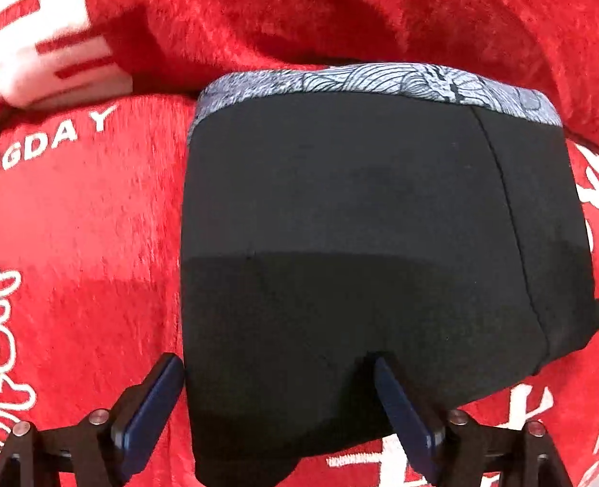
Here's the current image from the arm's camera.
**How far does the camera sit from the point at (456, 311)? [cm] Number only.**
12.0

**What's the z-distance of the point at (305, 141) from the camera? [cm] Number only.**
13.5

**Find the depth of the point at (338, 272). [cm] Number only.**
12.0

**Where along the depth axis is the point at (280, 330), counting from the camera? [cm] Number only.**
11.2

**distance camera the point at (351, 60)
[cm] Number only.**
23.5

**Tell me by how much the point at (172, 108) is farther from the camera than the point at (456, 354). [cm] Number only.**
11.9

